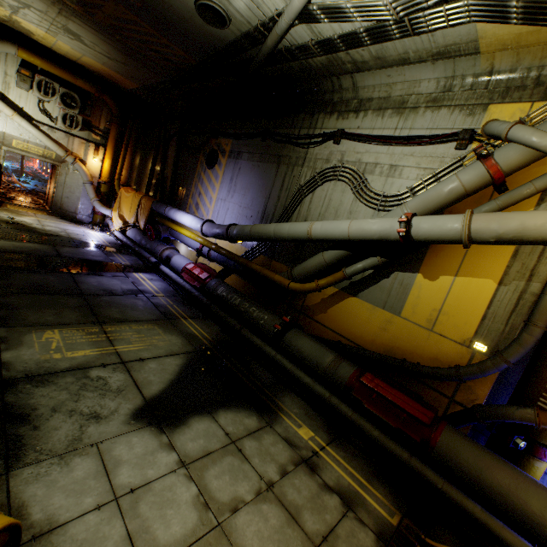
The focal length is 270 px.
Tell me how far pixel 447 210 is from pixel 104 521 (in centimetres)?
694

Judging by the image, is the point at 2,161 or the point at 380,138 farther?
the point at 2,161

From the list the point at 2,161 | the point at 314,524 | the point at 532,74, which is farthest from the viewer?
the point at 2,161

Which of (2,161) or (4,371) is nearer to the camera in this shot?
(4,371)

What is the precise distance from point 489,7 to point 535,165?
258 centimetres

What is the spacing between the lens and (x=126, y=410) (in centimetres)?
378

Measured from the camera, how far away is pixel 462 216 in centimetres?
443

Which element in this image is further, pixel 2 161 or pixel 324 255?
pixel 2 161

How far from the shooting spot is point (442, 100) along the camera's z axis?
5816mm

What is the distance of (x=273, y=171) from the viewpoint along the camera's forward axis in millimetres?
8977

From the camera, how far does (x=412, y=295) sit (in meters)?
5.89

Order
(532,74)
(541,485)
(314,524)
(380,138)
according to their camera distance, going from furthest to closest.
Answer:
1. (380,138)
2. (532,74)
3. (541,485)
4. (314,524)

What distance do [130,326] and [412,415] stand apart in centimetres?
574

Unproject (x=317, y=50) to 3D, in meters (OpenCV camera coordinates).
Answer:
(1.01, -5.09, 6.25)

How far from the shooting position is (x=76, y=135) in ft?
44.6

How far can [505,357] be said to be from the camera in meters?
4.61

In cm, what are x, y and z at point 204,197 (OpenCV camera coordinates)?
(-291, -324, 1157)

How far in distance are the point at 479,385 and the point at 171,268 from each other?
9.69 metres

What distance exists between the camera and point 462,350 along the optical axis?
5.23 metres

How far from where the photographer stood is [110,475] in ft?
9.55

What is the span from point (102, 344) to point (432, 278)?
6578 mm

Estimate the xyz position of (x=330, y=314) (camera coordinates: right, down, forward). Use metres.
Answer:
(1.49, 1.09, 7.17)

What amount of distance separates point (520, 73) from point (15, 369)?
9.57 m
